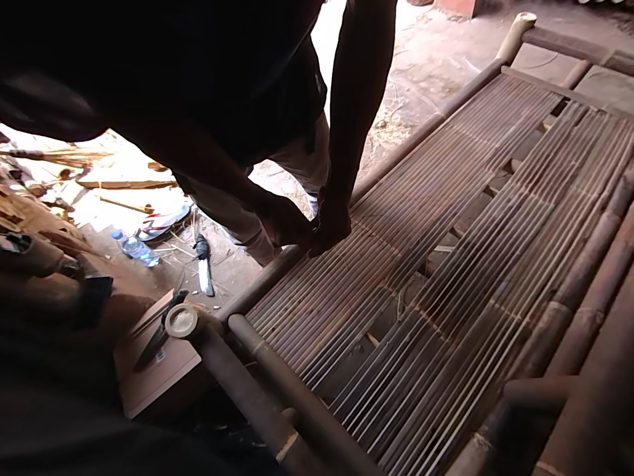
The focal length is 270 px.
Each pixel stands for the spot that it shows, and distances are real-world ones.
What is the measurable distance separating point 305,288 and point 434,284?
361 millimetres

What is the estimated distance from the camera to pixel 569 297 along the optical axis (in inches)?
28.11

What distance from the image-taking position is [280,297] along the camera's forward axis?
775 mm

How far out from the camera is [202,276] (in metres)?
1.150

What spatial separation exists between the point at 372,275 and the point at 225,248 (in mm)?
729

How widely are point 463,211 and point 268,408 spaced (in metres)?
0.776

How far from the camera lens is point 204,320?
61.2 cm

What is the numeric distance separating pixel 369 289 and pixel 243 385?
40.1 centimetres

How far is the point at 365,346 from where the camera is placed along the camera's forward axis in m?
1.005

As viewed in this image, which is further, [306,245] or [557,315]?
[557,315]

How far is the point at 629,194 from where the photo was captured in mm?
850

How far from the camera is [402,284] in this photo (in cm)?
77.1

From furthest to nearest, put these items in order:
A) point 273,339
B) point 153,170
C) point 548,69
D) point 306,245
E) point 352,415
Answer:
point 548,69, point 153,170, point 273,339, point 352,415, point 306,245

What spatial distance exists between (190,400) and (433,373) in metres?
0.710

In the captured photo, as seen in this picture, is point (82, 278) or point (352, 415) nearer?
point (352, 415)

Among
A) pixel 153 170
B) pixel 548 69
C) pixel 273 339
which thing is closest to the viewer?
pixel 273 339

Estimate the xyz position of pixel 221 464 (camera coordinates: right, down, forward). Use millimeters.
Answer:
(-243, 579, 691)

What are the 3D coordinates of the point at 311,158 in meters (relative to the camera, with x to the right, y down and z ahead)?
(-0.014, -0.192, 0.658)

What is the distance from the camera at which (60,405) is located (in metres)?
0.748

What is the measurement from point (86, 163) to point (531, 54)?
9.293ft

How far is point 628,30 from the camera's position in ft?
5.751

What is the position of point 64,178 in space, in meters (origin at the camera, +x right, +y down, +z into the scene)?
(-1.372, -0.323, 1.470)
